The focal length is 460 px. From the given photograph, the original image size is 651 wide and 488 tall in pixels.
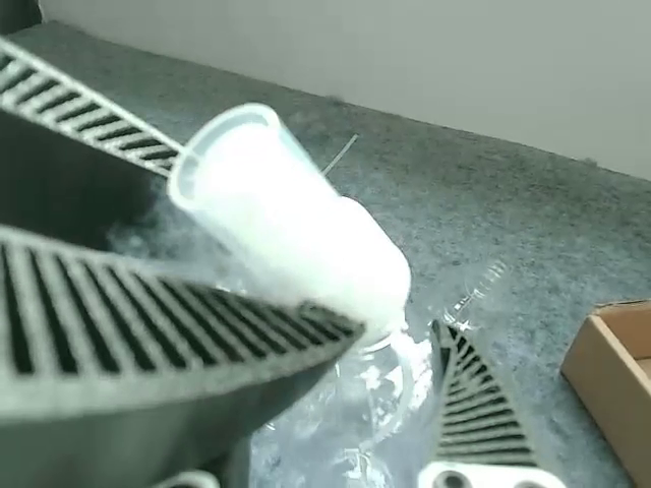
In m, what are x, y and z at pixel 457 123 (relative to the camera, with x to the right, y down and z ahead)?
(0.114, -0.115, 0.436)

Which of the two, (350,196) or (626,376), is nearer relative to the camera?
(626,376)

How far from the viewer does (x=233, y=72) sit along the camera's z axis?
0.521 m

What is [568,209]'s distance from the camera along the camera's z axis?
343 millimetres

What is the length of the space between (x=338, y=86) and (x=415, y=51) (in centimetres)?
9.0

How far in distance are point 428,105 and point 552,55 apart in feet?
0.368

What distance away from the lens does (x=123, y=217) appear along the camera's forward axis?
7.7 centimetres

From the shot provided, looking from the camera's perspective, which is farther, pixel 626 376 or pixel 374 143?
pixel 374 143

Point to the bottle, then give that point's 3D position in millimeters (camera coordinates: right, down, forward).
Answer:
[341, 432], at (2, 83, 203)

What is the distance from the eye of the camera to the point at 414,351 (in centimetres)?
23.8

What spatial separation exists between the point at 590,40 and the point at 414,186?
0.172 meters

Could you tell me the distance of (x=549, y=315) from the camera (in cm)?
26.2

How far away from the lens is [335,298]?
0.239 ft

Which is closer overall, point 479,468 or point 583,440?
point 479,468

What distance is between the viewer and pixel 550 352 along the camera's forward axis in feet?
0.795

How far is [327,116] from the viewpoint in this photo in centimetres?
44.8

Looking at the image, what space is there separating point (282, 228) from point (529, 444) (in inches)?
2.23

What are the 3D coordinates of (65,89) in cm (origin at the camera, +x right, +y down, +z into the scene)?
(-4.4, -2.5, 7.5)
